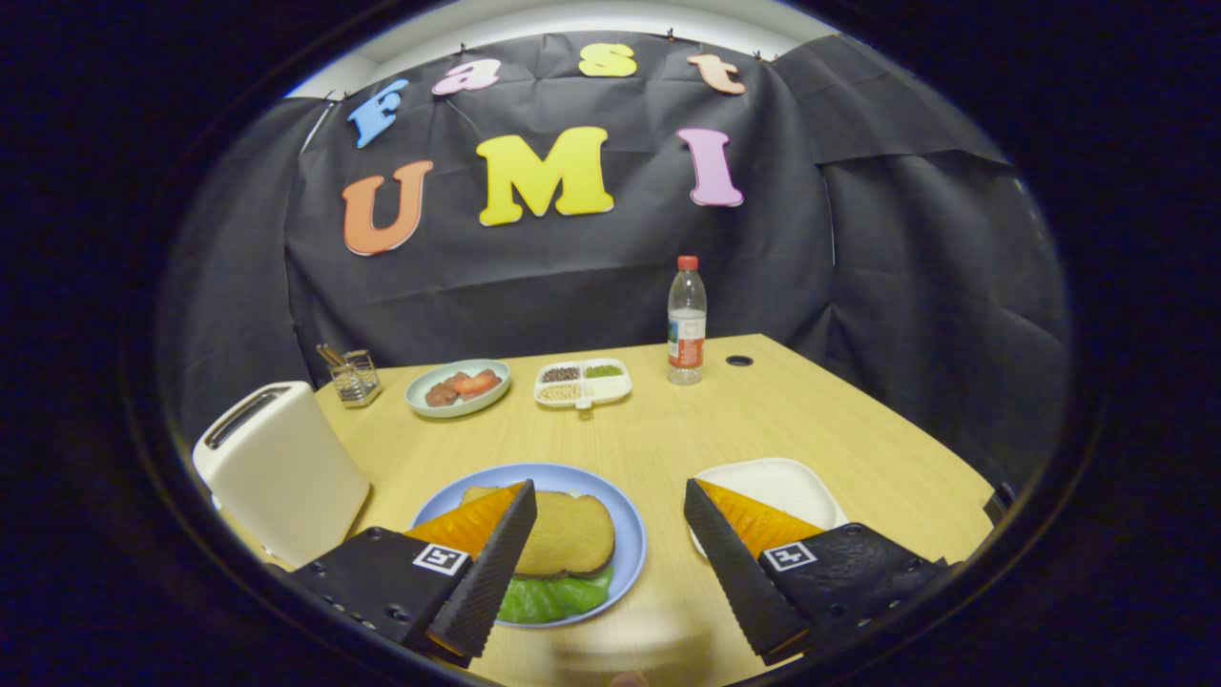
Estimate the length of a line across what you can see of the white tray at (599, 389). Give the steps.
Physical size ~ 16.5 cm
Opposite edges: (535, 384), (631, 384)
Size in the image = 631 - 535 = 96 px
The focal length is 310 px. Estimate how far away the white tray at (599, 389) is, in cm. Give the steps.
Depth = focal length * physical size / size in the image = 310 * 16.5 / 96 = 53.3 cm
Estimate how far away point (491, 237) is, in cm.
70.2
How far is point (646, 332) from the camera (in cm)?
85.5
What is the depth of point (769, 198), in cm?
74.9
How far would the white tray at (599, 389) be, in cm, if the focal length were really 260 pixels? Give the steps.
Depth = focal length * physical size / size in the image = 260 * 16.5 / 96 = 44.7 cm
